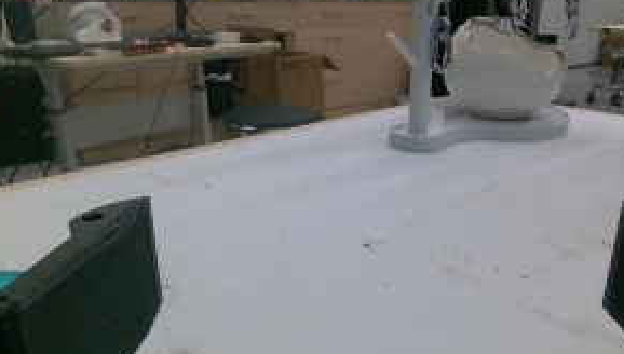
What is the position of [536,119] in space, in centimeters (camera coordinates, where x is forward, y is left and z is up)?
(52.7, -25.8, 6.6)

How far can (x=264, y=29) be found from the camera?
2570 mm

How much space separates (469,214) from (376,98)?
3.076m

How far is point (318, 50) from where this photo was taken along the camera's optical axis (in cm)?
293.0

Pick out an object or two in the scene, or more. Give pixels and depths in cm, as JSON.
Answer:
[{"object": "stand", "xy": [476, 128], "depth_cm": 49.5}]

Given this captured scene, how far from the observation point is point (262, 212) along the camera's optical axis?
0.332m

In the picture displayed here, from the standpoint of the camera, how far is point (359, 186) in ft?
1.240

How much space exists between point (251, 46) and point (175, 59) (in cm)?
32.1

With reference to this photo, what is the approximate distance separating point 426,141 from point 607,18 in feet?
14.618

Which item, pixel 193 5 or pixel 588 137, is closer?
pixel 588 137

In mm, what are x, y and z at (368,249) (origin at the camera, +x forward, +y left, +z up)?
(281, -34, -44)

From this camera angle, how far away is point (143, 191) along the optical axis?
14.71 inches

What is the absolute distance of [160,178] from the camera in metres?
0.401

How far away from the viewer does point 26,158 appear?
7.447 feet

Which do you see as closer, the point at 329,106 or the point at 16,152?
the point at 16,152

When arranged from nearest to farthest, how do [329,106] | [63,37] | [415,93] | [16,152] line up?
[415,93], [63,37], [16,152], [329,106]

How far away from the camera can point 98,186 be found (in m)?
0.385

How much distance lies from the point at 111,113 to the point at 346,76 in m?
1.577
